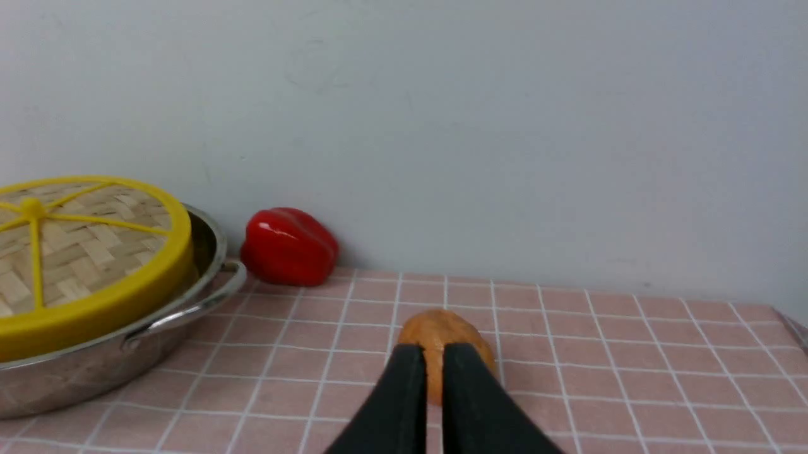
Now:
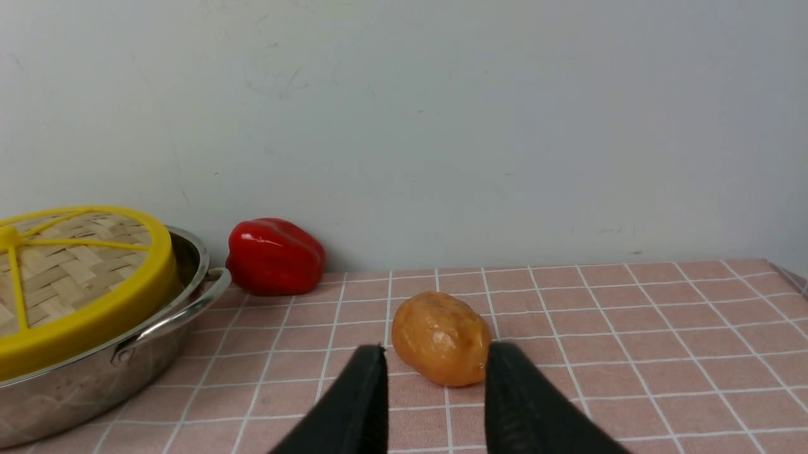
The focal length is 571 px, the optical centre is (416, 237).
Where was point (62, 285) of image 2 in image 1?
[80, 265]
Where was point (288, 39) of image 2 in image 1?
[325, 35]
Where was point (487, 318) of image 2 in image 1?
[490, 337]
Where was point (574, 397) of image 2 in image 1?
[567, 431]
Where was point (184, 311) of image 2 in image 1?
[198, 306]
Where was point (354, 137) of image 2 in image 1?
[379, 139]
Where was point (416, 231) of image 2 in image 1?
[430, 237]
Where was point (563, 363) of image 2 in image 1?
[560, 394]
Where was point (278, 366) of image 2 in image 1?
[281, 363]
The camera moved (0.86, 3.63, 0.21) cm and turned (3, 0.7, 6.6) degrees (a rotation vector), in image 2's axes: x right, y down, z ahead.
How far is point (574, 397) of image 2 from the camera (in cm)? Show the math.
In image 1: (567, 431)
Lens distortion: small
Corrected for the turn = (567, 431) rotated by (-3, -0.7, -6.6) degrees = (586, 445)
Disparity in y = 445 − 397 = 48 px
Pixels from centre = 445 − 237 = 208 px
Depth = (focal length × move down − pixels from centre × move ahead) ÷ disparity = (571 × 3.63 − 208 × 0.21) ÷ 48 = (2072.73 − 43.68) ÷ 48 = 2029.05 ÷ 48 = 42.3 cm
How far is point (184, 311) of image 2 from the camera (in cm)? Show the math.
In image 1: (198, 306)
Lens distortion: small
Corrected for the turn = (198, 306) rotated by (-3, -0.7, -6.6) degrees = (199, 362)
Disparity in y = 362 − 311 = 51 px
Pixels from centre = 362 − 237 = 125 px
Depth = (focal length × move down − pixels from centre × move ahead) ÷ disparity = (571 × 3.63 − 125 × 0.21) ÷ 51 = (2072.73 − 26.25) ÷ 51 = 2046.48 ÷ 51 = 40.1 cm
